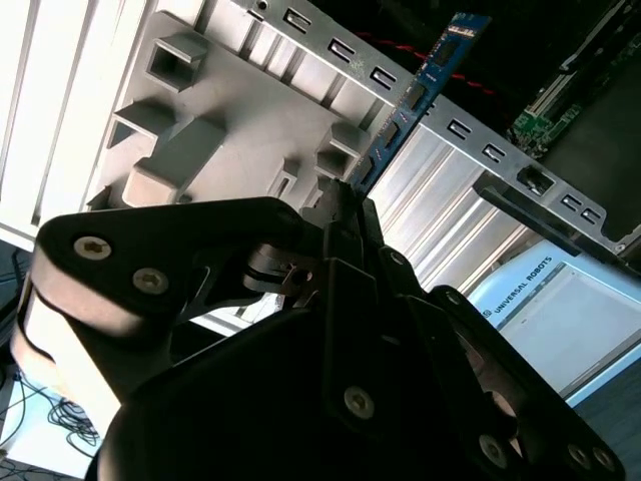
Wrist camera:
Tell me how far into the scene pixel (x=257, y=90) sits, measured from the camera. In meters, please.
Depth: 0.335 meters.

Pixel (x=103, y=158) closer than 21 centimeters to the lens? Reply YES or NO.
NO.

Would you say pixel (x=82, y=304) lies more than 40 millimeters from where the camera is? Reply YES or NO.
YES.

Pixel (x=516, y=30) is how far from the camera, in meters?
Its depth is about 0.304 meters.

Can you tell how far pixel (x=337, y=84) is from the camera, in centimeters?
About 33.4 centimeters from the camera.

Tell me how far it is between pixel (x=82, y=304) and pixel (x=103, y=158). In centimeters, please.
Just about 34.9 centimeters.

